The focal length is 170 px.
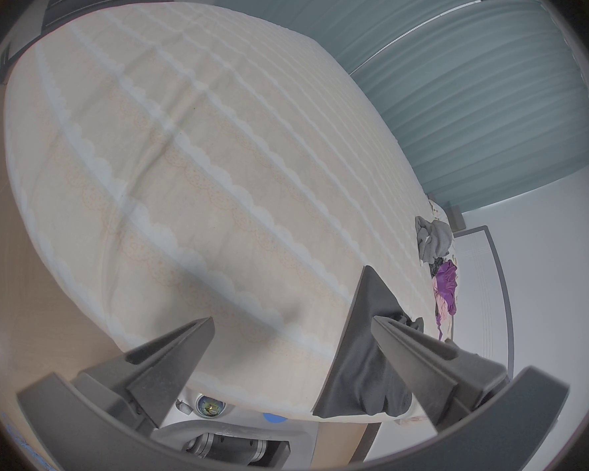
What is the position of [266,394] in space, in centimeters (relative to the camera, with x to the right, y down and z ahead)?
(-2.6, 14.8, 12.2)

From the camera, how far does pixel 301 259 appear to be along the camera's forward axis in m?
0.19

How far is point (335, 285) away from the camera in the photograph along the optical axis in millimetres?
211

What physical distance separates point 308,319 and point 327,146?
0.28 m

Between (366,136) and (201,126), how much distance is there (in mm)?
516

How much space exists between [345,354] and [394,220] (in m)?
0.36

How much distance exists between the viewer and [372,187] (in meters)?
0.37

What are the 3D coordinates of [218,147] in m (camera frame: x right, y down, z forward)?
(-0.078, -0.091, 0.156)

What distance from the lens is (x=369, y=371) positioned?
0.612 ft

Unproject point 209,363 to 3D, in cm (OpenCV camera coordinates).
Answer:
(-6.6, 9.9, 10.5)

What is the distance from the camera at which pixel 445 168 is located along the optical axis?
3.936ft

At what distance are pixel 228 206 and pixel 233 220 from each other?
0.048ft

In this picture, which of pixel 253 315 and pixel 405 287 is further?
pixel 405 287

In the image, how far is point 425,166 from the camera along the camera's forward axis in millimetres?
1295

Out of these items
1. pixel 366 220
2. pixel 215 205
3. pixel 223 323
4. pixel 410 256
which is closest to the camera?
pixel 223 323

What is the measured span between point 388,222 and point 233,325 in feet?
1.30

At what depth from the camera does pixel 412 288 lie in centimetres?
40.3

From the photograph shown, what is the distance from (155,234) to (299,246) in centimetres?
13.9

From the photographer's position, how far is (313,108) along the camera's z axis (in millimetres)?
309

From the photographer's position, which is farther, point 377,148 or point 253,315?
point 377,148

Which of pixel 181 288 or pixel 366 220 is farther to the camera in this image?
pixel 366 220

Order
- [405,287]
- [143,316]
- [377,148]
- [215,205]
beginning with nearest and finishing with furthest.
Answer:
[143,316] < [215,205] < [405,287] < [377,148]

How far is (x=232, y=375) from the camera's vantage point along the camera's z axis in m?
0.11
